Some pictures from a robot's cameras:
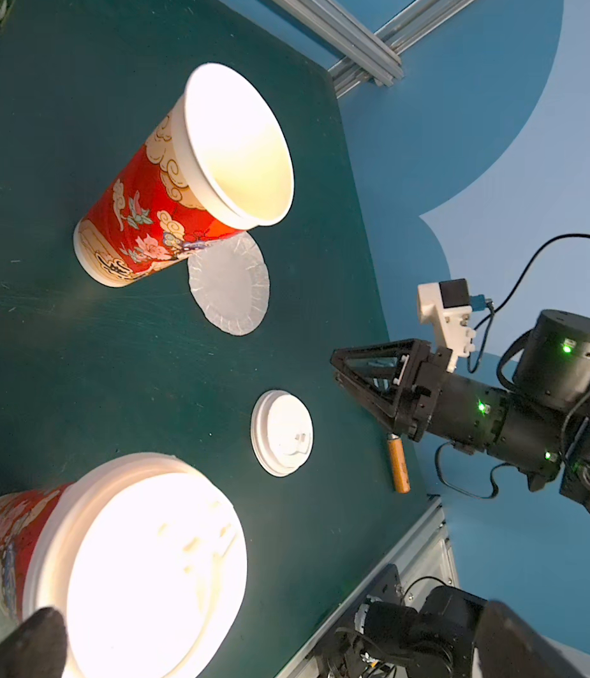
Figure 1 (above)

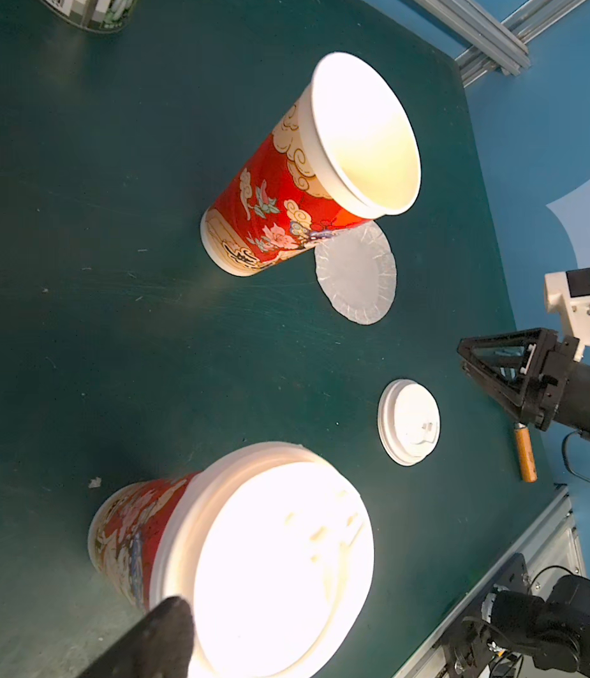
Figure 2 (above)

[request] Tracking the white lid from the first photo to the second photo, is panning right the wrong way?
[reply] no
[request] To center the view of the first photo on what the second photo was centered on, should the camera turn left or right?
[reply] left
